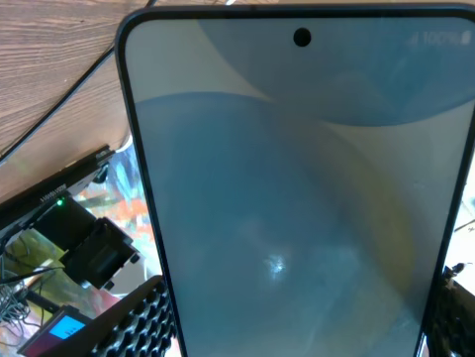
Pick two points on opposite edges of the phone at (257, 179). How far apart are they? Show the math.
Actual span ~ 7.3 cm
Edge pixels: (142, 179), (465, 179)
Span in the image = 465 - 142 = 323 px
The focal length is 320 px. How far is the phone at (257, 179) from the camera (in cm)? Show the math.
Distance = focal length * actual span / span in the image = 320 * 7.3 / 323 = 7.2 cm
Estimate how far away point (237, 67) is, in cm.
6.3
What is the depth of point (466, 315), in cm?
7.2
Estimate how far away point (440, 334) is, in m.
0.08
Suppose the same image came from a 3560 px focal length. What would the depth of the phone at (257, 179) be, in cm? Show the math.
Distance = focal length * actual span / span in the image = 3560 * 7.3 / 323 = 80.5 cm
